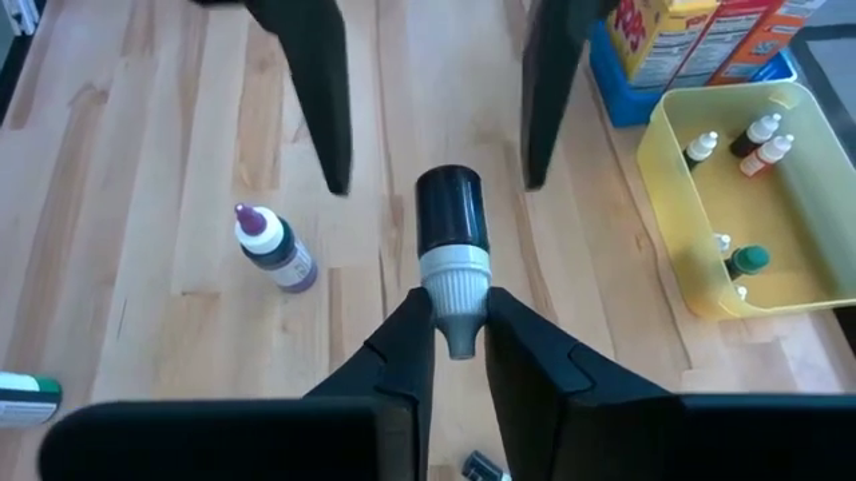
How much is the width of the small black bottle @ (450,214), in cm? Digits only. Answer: 1.7
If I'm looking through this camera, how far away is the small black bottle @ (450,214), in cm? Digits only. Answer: 11.0
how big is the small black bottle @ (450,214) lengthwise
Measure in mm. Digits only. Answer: 51
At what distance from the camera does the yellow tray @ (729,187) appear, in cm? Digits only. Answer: 38.8
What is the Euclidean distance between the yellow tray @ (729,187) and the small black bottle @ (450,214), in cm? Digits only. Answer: 38.8
